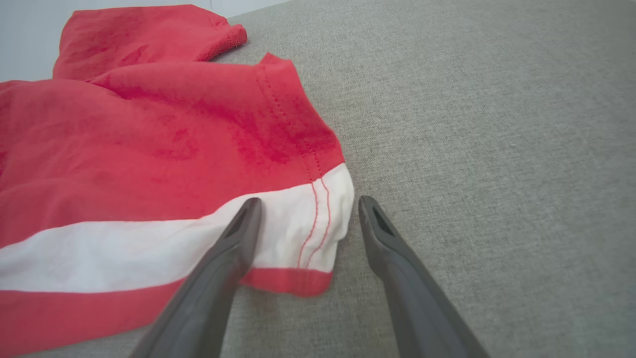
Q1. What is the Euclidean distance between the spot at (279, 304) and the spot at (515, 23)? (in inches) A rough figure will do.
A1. Just about 10 in.

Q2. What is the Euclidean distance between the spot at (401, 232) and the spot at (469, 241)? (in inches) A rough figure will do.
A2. Just about 1 in.

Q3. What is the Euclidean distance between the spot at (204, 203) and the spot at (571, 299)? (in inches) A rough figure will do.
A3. Just about 6 in.

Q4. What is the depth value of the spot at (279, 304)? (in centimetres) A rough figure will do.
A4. The camera is 10 cm from the spot at (279, 304).

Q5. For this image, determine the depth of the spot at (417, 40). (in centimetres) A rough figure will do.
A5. Its depth is about 18 cm.

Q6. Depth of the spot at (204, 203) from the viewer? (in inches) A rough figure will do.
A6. 5 in, roughly.

